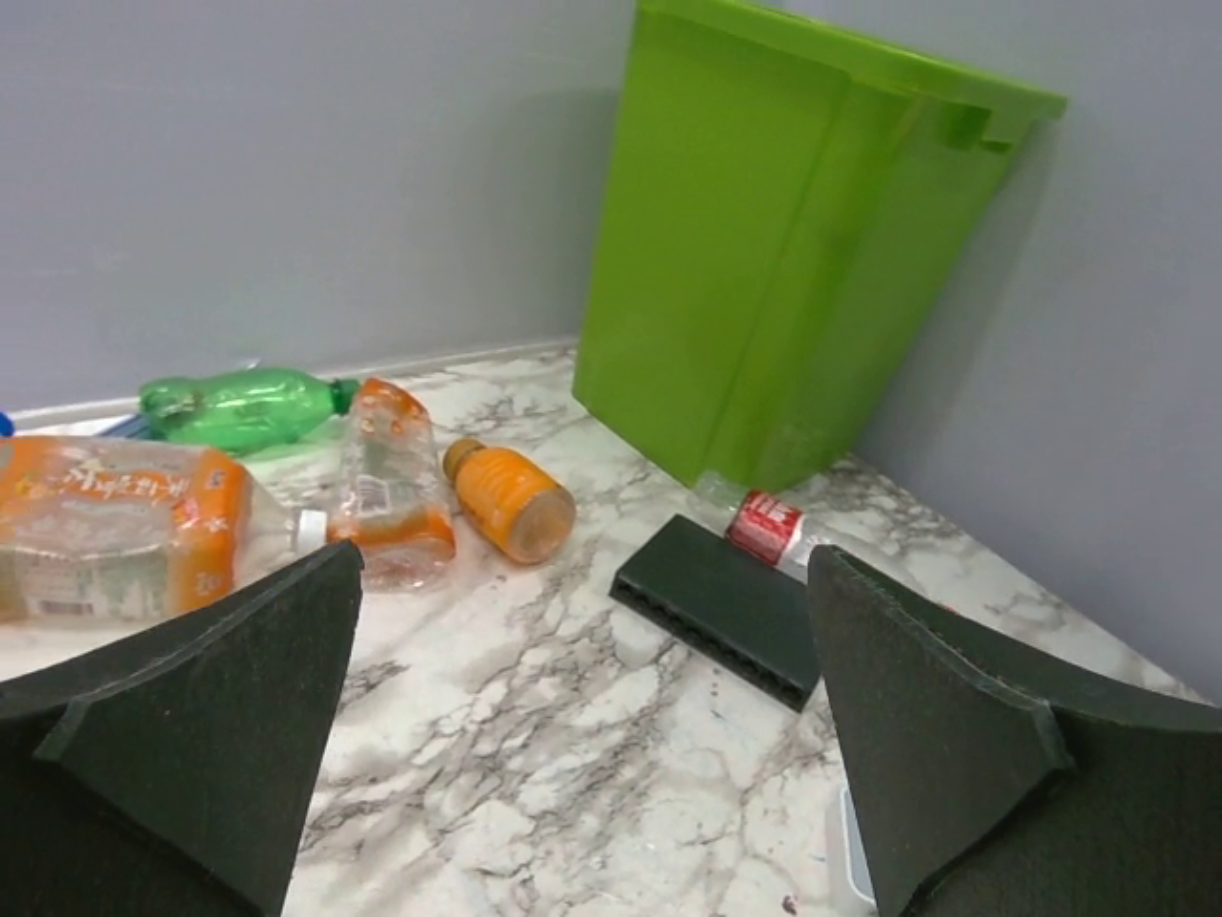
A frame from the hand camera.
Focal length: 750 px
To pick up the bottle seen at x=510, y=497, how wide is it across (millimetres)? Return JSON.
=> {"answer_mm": 61}
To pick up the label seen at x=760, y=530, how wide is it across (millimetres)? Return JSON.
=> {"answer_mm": 44}
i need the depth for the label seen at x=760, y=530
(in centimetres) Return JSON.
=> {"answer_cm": 58.8}
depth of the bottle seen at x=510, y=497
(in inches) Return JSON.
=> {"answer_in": 20.9}
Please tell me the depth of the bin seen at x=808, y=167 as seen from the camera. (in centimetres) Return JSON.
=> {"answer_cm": 51.3}
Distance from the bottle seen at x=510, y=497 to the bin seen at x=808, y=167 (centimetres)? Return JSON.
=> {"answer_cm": 30.9}
